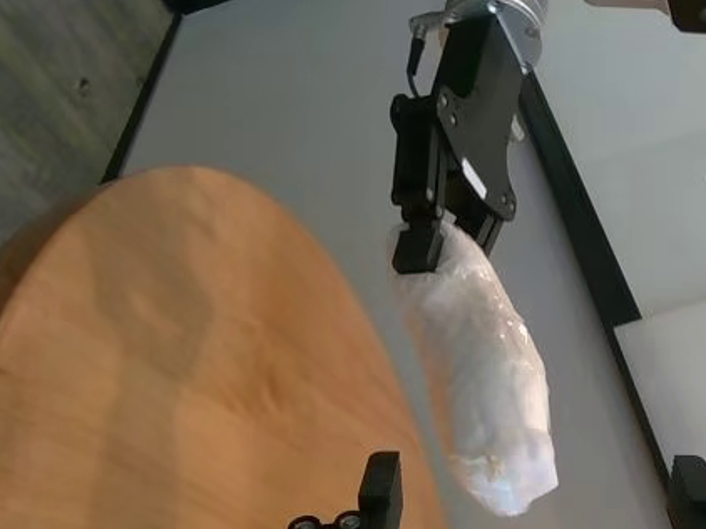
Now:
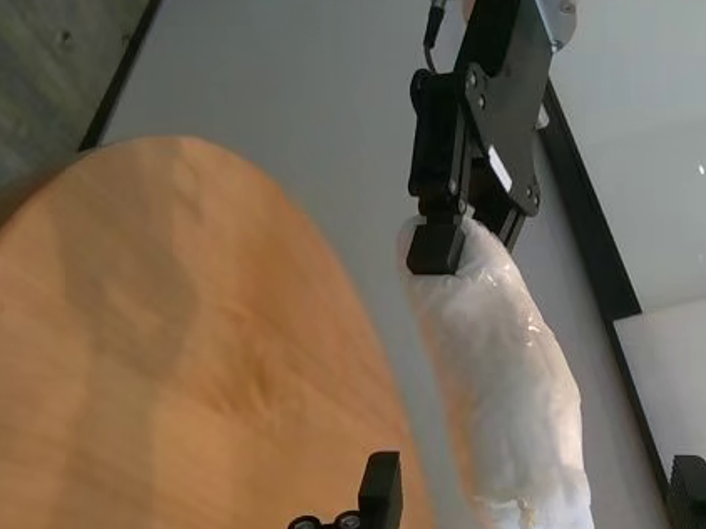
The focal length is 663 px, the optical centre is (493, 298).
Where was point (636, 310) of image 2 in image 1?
[636, 316]
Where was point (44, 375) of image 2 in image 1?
[81, 372]
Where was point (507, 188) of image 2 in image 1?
[482, 195]
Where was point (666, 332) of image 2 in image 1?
[666, 335]
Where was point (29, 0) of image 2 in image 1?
[48, 51]
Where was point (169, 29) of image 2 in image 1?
[181, 70]
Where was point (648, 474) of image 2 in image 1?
[651, 473]
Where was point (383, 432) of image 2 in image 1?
[392, 438]
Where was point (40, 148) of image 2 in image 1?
[62, 189]
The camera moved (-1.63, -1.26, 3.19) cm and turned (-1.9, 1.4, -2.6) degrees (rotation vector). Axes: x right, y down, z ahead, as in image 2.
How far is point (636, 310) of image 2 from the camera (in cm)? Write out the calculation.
Match in image 1: (636, 316)
Lens distortion: small
Corrected for the turn = (636, 316) rotated by (1.9, -1.4, 2.6) degrees = (619, 300)
Parallax in x = 619 - 636 = -17 px
Pixels from centre = 619 - 493 = 126 px
Depth = (focal length * move right - pixels from centre * move ahead) / parallax = (663 * (-1.63) - 126 * 3.19) / (-17) = (-1080.69 - 401.94) / (-17) = -1482.63 / (-17) = 87.2 cm
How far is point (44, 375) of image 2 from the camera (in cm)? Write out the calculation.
Match in image 1: (81, 372)
Lens distortion: small
Corrected for the turn = (81, 372) rotated by (1.9, -1.4, 2.6) degrees = (57, 331)
Parallax in y = 331 - 375 = -44 px
Pixels from centre = 331 - 298 = 33 px
Depth = (focal length * move down - pixels from centre * move ahead) / parallax = (663 * (-1.26) - 33 * 3.19) / (-44) = (-835.38 - 105.27) / (-44) = -940.65 / (-44) = 21.4 cm
